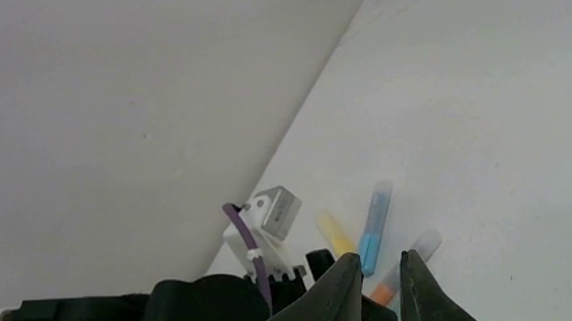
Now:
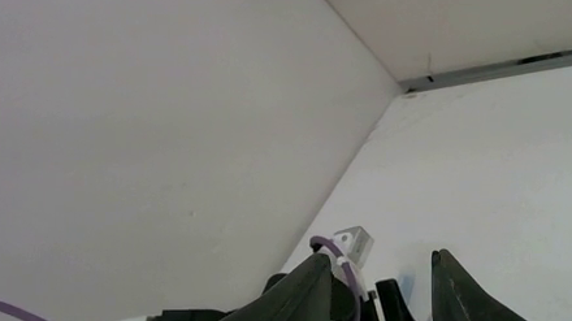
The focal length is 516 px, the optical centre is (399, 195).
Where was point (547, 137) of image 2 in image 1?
[538, 27]
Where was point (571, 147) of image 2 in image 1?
[564, 38]
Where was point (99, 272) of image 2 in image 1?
[47, 205]
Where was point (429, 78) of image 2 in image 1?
out of view
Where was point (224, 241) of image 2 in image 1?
[186, 164]
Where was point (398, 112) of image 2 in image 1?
[371, 10]
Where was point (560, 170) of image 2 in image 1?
[552, 66]
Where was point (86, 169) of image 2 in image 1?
[12, 91]
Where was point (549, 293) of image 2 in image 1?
[538, 207]
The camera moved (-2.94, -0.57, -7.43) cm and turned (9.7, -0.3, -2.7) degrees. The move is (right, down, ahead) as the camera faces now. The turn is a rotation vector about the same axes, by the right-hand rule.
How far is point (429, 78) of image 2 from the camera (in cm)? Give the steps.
Match in image 1: out of view, so can't triangulate
Estimated depth ≈ 101.6 cm
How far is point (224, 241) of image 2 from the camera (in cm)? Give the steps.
Match in image 1: (186, 164)
Lens distortion: small
Without the rotation = (186, 164) rotated by (-9.7, 0.3, 2.7) degrees = (188, 242)
Shift in x = 188 - 224 = -36 px
Pixels from centre = 188 - 399 = -211 px
Depth = (focal length · move right - pixels from centre · move ahead) / shift = (516 · (-2.94) - (-211) · (-7.43)) / (-36) = (-1517.04 - 1567.73) / (-36) = -3084.77 / (-36) = 85.7 cm
